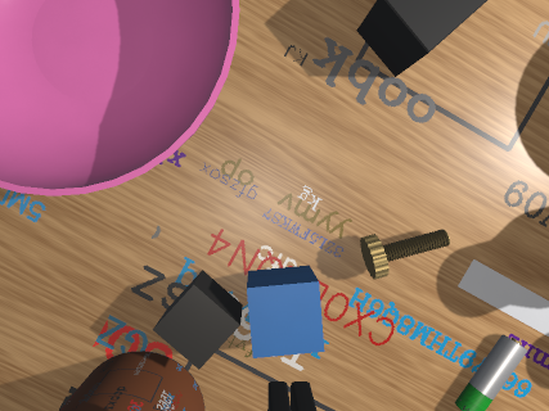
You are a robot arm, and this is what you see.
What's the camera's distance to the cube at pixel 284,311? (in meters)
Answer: Roughly 0.193 meters.
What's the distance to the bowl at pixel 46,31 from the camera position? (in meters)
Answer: I'd say 0.209 meters.
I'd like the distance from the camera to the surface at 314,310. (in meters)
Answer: The depth is 0.193 meters.
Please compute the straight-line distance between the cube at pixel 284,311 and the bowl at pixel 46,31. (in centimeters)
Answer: Just about 19.4 centimeters.
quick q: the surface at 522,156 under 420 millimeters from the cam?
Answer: Yes.
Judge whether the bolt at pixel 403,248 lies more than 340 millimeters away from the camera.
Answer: No.
